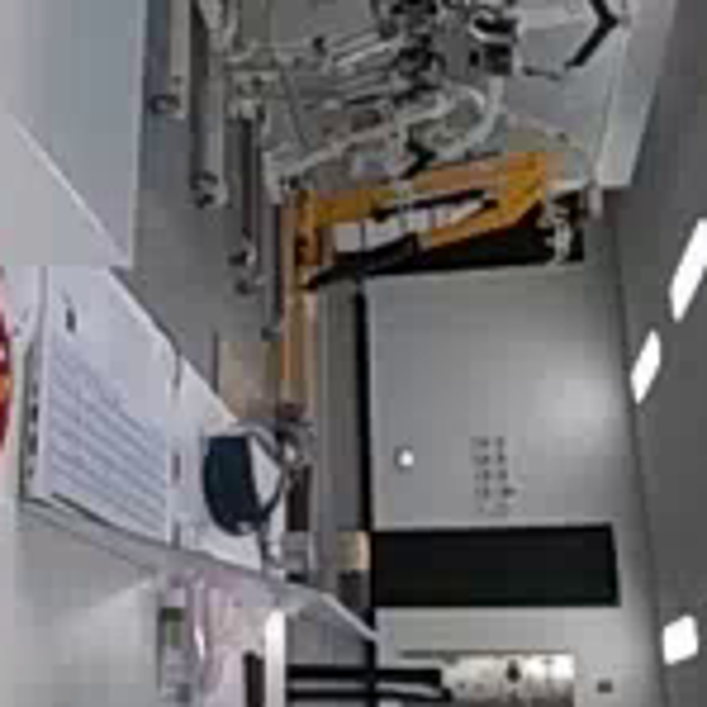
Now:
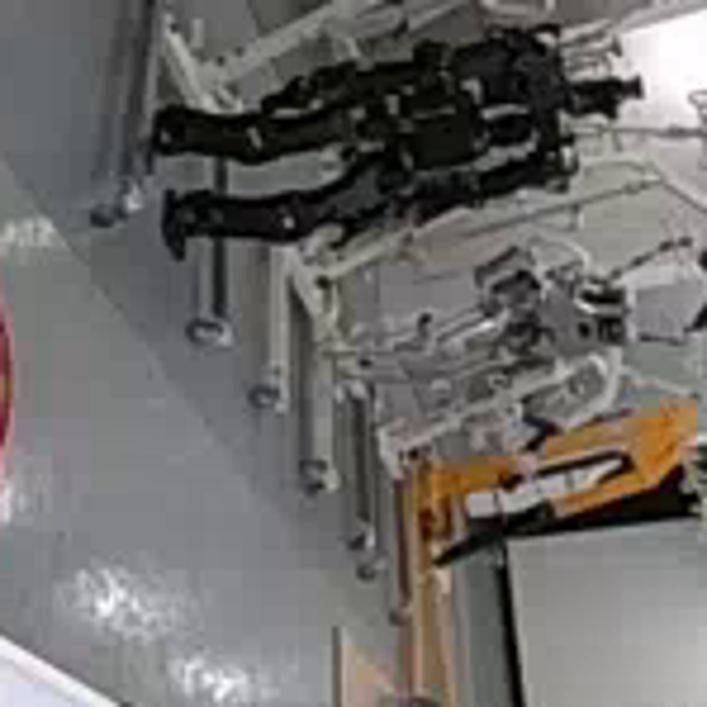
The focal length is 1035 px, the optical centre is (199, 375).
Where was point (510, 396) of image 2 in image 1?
[392, 124]
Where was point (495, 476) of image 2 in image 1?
[368, 207]
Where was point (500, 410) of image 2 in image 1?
[384, 136]
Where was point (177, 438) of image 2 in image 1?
hidden
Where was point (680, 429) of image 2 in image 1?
[541, 173]
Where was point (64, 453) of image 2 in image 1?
out of view
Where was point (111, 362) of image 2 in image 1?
hidden
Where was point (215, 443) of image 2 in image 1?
hidden
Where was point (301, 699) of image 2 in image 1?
hidden
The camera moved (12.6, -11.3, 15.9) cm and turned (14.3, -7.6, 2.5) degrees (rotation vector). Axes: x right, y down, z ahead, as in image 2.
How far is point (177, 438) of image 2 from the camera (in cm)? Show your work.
Match in image 1: hidden, so can't triangulate
Estimated depth ~ 305.6 cm
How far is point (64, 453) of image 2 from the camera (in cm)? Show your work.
Match in image 1: out of view, so can't triangulate
Estimated depth ~ 242.8 cm
